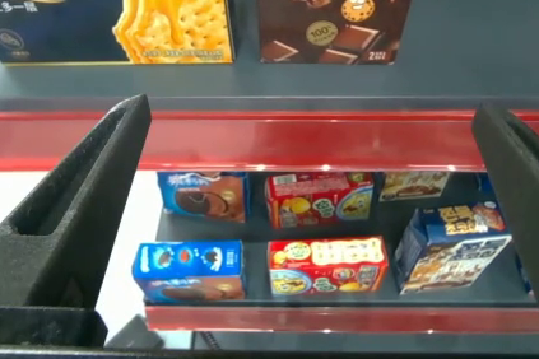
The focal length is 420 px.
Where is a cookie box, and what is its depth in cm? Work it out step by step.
Location: (185, 271)
Endpoints: (133, 273), (242, 270)
Apparent size = √((242 - 133)² + (273 - 270)²) = 109 px
Actual size ≈ 14.0 cm
Distance = focal length · actual size / apparent size = 420 · 14.0 / 109 = 53.9 cm
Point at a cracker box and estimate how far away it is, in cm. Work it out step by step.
Location: (321, 265)
Endpoints: (271, 268), (388, 263)
Apparent size = √((388 - 271)² + (268 - 263)²) = 117 px
Actual size ≈ 15.2 cm
Distance = focal length · actual size / apparent size = 420 · 15.2 / 117 = 54.6 cm
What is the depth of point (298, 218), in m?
0.634
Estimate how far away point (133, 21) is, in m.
0.268
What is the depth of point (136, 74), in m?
0.283
